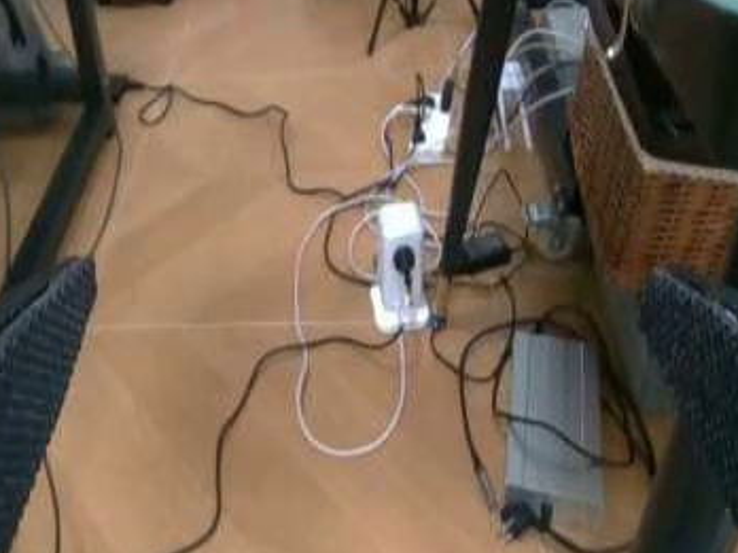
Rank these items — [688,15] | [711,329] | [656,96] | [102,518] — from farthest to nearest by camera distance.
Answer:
[656,96] > [102,518] > [688,15] > [711,329]

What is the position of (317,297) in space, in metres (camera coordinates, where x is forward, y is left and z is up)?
(1.304, 0.100, -0.030)

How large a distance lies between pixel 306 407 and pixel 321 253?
319 millimetres

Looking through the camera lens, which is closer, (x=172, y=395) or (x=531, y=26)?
(x=172, y=395)

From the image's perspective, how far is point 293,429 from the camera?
1.110 metres

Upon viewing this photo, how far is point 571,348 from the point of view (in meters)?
1.160

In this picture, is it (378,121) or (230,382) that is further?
(378,121)

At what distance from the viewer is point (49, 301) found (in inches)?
4.52

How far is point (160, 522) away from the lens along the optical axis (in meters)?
1.002

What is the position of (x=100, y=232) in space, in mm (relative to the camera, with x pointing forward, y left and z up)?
(1434, 576, 72)

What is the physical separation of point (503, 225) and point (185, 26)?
117.0cm

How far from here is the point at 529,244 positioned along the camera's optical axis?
139.5 centimetres

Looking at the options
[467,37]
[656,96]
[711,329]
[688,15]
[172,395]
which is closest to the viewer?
[711,329]

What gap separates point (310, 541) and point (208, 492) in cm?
17.2

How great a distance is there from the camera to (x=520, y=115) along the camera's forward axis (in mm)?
1633

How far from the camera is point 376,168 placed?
1.570 m

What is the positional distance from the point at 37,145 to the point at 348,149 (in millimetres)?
782

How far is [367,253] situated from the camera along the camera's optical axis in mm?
1389

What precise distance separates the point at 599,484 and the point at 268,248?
0.712 m

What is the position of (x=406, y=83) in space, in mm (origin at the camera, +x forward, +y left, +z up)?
(1815, -94, 379)

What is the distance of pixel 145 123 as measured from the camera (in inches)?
67.37

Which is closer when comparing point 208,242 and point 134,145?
point 208,242

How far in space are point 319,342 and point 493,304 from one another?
0.326m
